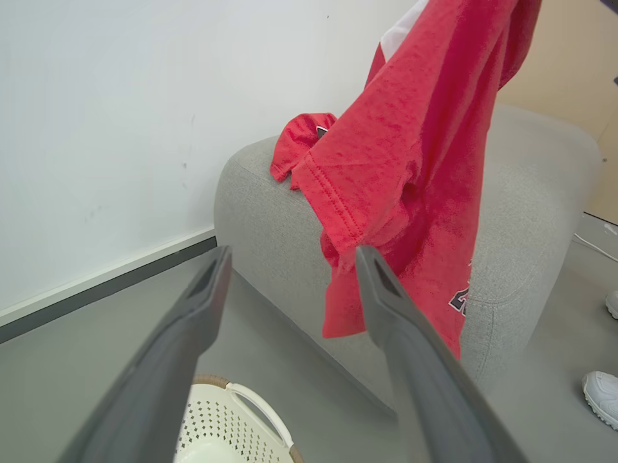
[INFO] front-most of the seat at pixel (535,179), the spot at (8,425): spot at (8,425)
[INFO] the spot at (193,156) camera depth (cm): 68.2
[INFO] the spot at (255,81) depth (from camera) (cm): 71.6
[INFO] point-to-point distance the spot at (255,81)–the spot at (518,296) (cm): 65.8
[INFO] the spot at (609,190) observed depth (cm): 126.8
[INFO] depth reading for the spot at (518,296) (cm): 37.9
